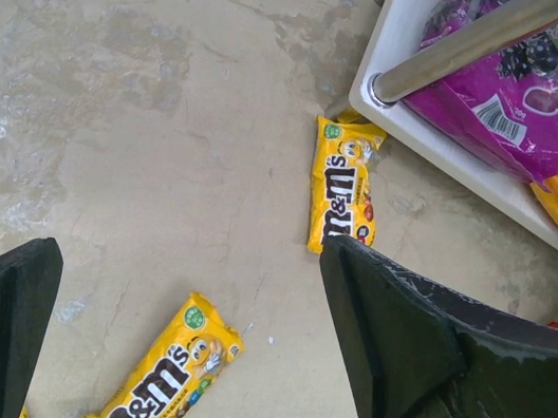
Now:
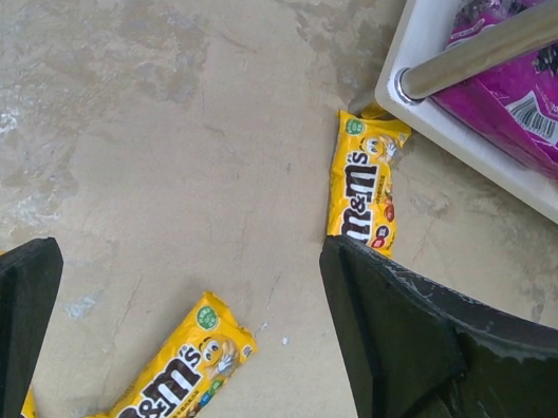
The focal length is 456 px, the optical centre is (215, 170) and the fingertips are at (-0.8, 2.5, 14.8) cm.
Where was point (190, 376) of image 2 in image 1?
[178, 375]
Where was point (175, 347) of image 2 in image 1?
[164, 347]
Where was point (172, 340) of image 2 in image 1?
[161, 340]
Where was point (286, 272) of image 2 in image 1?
[271, 274]
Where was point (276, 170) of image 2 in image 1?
[259, 174]
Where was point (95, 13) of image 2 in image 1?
[81, 25]
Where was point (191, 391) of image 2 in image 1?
[180, 389]
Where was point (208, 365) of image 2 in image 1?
[196, 364]
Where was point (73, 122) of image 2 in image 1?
[61, 131]
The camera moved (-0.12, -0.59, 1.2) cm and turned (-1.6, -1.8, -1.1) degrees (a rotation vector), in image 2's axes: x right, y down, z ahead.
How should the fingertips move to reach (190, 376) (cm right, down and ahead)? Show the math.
Same point in image 1: (178, 375)
Lens distortion: small
With the camera's turn undone = (178, 375) rotated by (1.6, 1.8, 1.1) degrees = (189, 359)
Disparity in y = 359 - 376 = -17 px
Pixels from centre = 359 - 170 = 189 px
Depth = (focal length * move down - pixels from centre * move ahead) / disparity = (456 * (-0.59) - 189 * 1.2) / (-17) = (-269.04 - 226.8) / (-17) = -495.84 / (-17) = 29.2 cm
Right of the camera = (x - centre x) * depth / focal length = (190 - 215) * 29.2 / 456 = -1.6 cm
Down from the camera = (y - centre y) * depth / focal length = (376 - 170) * 29.2 / 456 = 13.2 cm
From the fingertips = (right, down, depth) - fingertips = (-1.6, 13.2, 29.2) - (-0.8, 2.5, 14.8) = (-0.8, 10.7, 14.4) cm
Between the fingers? no
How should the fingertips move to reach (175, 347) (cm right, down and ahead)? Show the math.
Same point in image 1: (164, 347)
Lens distortion: small
With the camera's turn undone = (164, 347) rotated by (1.6, 1.8, 1.1) degrees = (176, 331)
Disparity in y = 331 - 347 = -16 px
Pixels from centre = 331 - 170 = 161 px
Depth = (focal length * move down - pixels from centre * move ahead) / disparity = (456 * (-0.59) - 161 * 1.2) / (-16) = (-269.04 - 193.2) / (-16) = -462.24 / (-16) = 28.9 cm
Right of the camera = (x - centre x) * depth / focal length = (175 - 215) * 28.9 / 456 = -2.5 cm
Down from the camera = (y - centre y) * depth / focal length = (347 - 170) * 28.9 / 456 = 11.2 cm
From the fingertips = (right, down, depth) - fingertips = (-2.5, 11.2, 28.9) - (-0.8, 2.5, 14.8) = (-1.7, 8.7, 14.1) cm
Between the fingers? no
